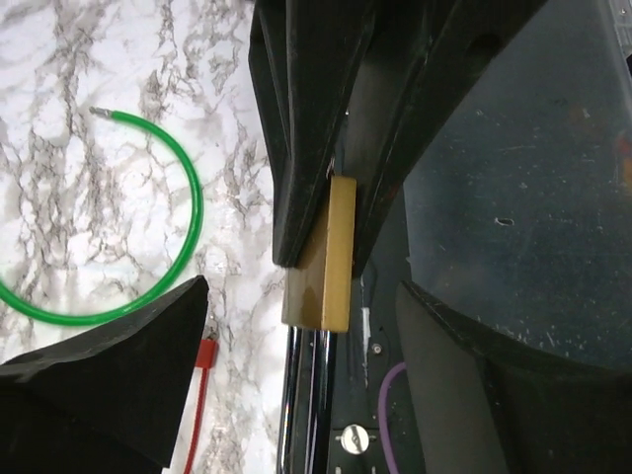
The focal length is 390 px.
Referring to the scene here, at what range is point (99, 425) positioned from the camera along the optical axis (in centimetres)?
7.6

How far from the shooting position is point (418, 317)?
118 millimetres

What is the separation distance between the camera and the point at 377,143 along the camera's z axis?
0.343ft

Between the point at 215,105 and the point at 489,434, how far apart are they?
21.84 inches

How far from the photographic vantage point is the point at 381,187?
109 mm

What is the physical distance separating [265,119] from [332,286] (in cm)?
6.5

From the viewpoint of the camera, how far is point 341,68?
0.284 feet

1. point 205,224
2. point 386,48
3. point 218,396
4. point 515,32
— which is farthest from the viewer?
point 205,224

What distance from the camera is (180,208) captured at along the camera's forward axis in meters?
0.493

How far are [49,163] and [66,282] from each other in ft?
0.544

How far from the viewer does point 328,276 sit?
107 millimetres

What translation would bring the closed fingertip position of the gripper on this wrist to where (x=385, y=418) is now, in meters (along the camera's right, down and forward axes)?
(0.080, 0.176, 0.275)

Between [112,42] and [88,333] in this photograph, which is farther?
[112,42]

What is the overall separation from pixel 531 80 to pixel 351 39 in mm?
642

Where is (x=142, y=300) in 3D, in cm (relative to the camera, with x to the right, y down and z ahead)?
(-20.6, 6.9, 44.9)

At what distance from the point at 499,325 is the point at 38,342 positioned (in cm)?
54.2

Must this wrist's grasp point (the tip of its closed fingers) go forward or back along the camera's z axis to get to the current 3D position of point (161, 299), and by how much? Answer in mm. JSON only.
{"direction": "back", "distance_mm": 32}

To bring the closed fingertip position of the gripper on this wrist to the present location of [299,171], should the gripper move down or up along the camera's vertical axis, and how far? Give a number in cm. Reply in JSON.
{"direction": "up", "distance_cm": 3.8}

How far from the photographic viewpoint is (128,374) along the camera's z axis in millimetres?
88

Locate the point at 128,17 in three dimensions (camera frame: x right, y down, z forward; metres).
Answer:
(-0.288, -0.341, 0.580)

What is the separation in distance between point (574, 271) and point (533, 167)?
15.4cm

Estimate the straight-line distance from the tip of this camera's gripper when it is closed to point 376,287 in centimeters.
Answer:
33.9

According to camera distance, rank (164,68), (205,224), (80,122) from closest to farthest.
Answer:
1. (205,224)
2. (80,122)
3. (164,68)

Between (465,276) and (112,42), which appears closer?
(465,276)

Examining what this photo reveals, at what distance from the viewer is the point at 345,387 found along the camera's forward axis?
1.446 ft

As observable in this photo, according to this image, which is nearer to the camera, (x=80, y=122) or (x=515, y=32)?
(x=515, y=32)

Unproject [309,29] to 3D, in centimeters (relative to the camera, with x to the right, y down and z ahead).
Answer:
(-0.2, -4.4, 8.0)
